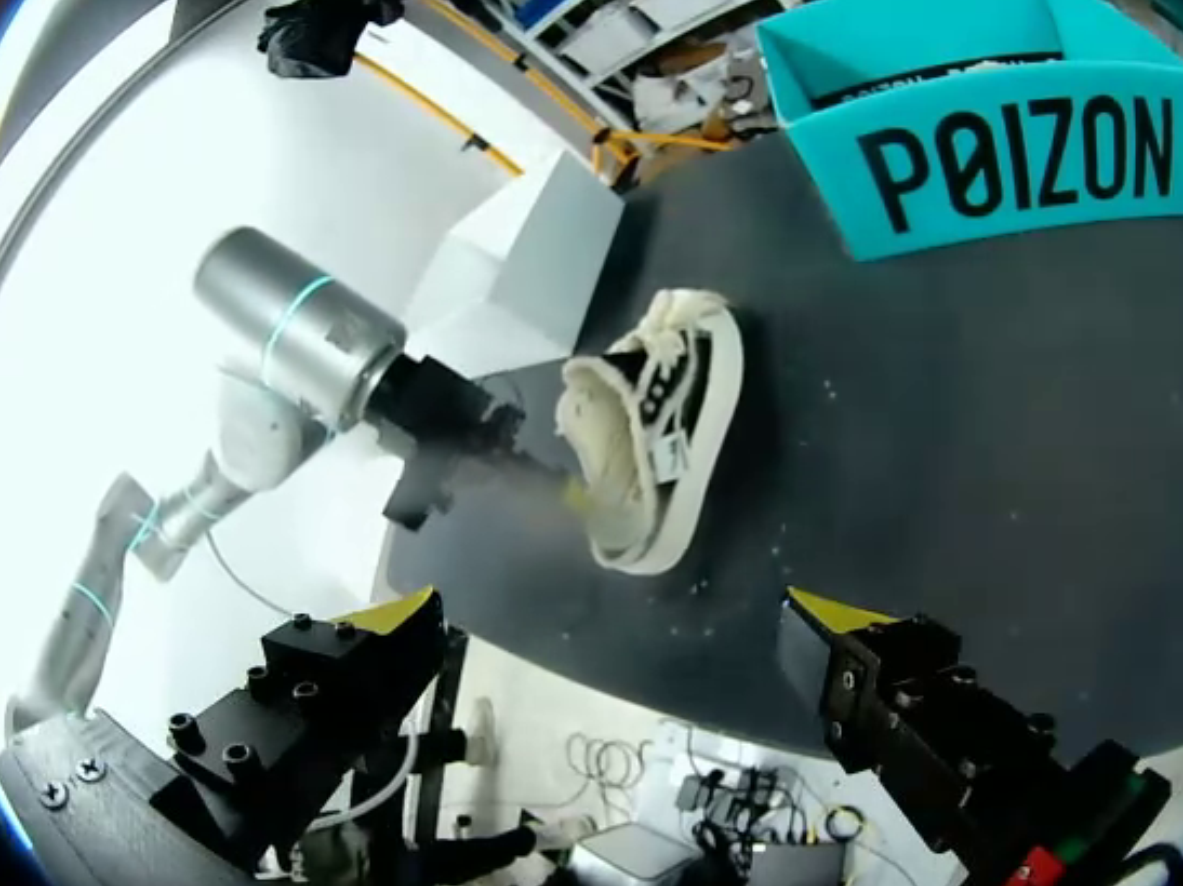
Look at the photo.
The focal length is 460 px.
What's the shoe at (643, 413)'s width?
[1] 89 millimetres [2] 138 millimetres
2
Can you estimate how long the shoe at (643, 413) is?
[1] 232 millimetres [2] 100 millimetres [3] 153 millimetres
1
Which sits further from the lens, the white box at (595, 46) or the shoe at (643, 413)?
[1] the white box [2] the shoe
1
